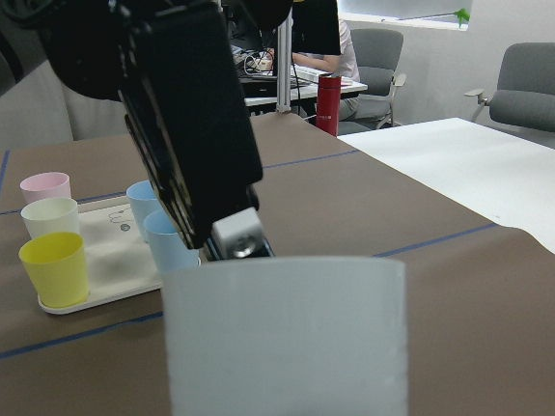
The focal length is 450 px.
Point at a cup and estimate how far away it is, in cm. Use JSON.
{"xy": [56, 251], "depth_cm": 59.0}
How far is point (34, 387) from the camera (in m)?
0.47
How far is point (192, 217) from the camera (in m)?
0.21
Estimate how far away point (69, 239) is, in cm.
58.5
